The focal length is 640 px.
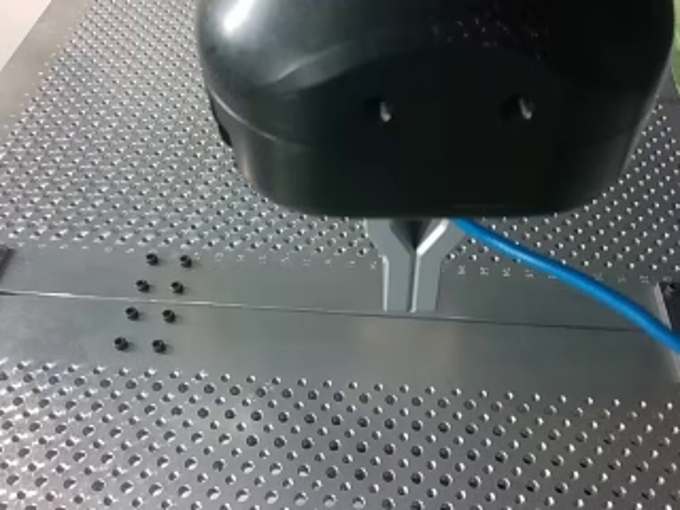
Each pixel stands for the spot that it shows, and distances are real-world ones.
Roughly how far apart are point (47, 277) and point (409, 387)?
32.8 cm

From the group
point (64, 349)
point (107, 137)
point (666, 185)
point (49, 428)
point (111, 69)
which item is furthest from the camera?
point (111, 69)

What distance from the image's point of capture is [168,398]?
49.6 centimetres

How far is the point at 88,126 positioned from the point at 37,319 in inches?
10.09

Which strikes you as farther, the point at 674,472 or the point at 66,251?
the point at 66,251

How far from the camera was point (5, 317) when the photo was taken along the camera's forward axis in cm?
54.5

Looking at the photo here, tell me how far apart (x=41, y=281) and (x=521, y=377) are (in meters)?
0.41

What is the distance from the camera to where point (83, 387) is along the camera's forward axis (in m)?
0.50

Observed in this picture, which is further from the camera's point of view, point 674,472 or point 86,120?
point 86,120

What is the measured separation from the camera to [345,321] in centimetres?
53.8

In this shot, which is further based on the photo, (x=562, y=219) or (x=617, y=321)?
(x=562, y=219)

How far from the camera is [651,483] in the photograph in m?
0.44

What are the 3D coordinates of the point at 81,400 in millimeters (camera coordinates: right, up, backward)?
(-195, -110, -492)

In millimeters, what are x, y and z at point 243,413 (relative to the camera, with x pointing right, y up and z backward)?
(-72, -119, -483)

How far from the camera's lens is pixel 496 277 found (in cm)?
56.7

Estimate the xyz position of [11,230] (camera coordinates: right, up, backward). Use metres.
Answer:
(-0.303, 0.022, -0.611)

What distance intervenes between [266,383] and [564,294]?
26.5 cm

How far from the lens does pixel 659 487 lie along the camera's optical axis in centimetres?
44.1

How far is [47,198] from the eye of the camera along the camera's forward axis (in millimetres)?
638

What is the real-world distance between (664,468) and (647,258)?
20.3 cm

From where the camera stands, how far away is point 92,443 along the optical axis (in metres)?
0.47

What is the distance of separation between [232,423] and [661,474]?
0.31 metres

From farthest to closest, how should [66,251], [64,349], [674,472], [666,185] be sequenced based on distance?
[666,185]
[66,251]
[64,349]
[674,472]
